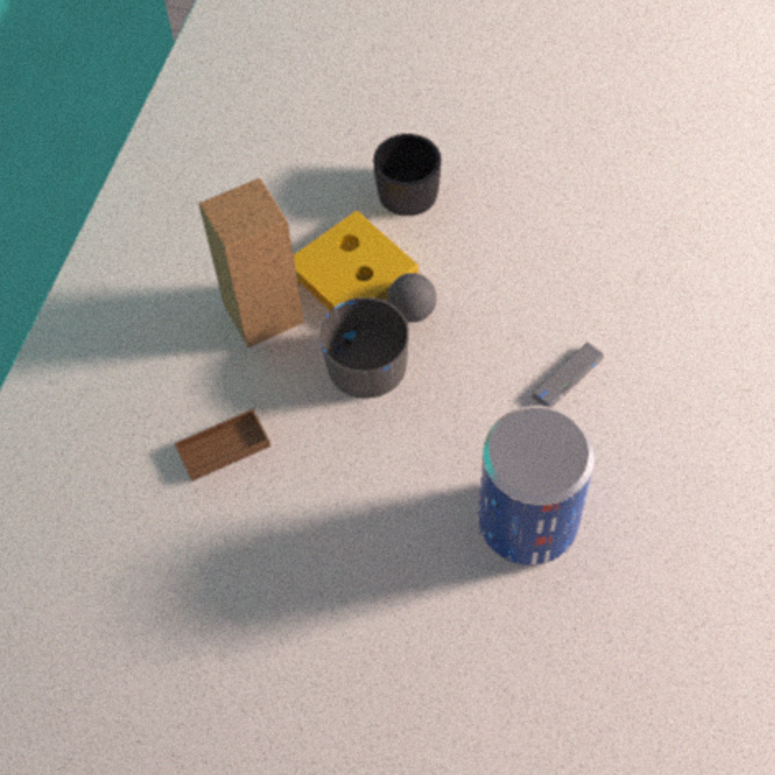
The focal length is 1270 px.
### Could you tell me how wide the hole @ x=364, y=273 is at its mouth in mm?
16

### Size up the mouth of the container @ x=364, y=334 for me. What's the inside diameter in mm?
65

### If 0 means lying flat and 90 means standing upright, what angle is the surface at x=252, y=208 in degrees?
0

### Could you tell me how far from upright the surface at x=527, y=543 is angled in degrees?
0

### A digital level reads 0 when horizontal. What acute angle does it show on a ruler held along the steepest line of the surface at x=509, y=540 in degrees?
90

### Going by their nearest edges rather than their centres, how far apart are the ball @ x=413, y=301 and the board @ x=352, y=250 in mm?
5

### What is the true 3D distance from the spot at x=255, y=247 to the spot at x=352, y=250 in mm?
152

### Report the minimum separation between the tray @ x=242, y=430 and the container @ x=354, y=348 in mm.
65

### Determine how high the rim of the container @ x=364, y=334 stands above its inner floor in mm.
38

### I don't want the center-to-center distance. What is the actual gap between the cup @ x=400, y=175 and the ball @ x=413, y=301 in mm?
76

